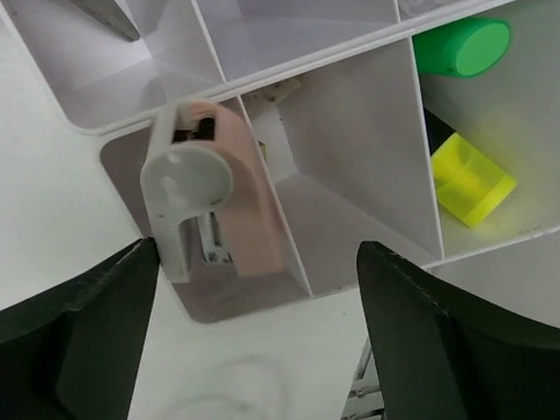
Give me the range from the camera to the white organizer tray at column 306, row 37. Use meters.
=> 0.148 meters
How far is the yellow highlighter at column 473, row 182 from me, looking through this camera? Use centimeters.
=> 18.7 centimeters
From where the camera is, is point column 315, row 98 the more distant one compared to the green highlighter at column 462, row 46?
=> yes
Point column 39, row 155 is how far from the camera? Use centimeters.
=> 20.0 centimeters
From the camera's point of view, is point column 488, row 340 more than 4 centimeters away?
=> yes
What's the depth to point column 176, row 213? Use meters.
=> 0.128 meters
